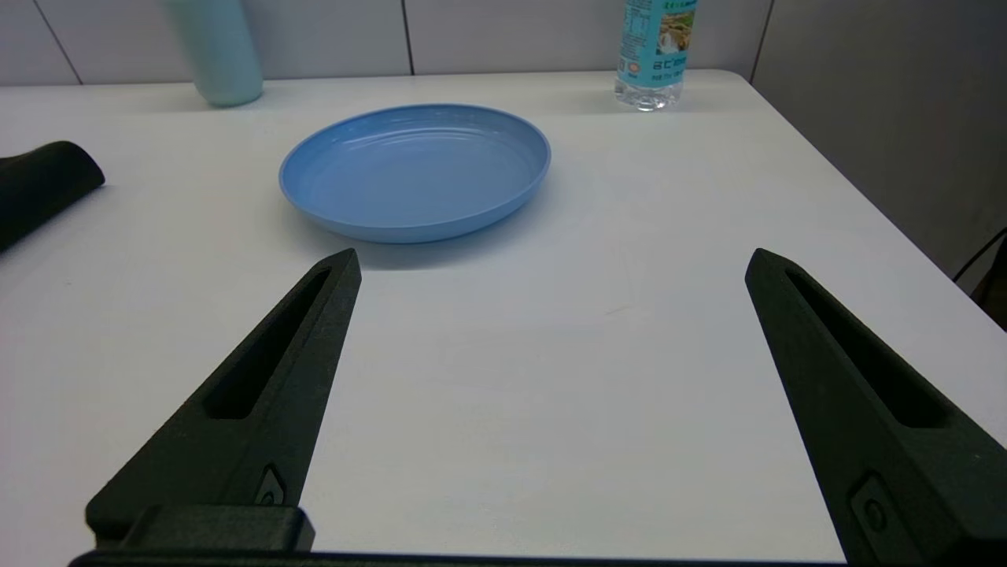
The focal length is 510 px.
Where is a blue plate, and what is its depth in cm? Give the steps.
Location: (411, 174)
Endpoints: (281, 185), (549, 162)
Apparent size = √((549 − 281)² + (185 − 162)²) = 269 px
Actual size ≈ 19.3 cm
Distance = focal length × actual size ÷ apparent size = 510 × 19.3 ÷ 269 = 36.6 cm
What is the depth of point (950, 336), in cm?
25.2
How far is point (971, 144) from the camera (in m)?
0.649
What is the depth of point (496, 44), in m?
0.602
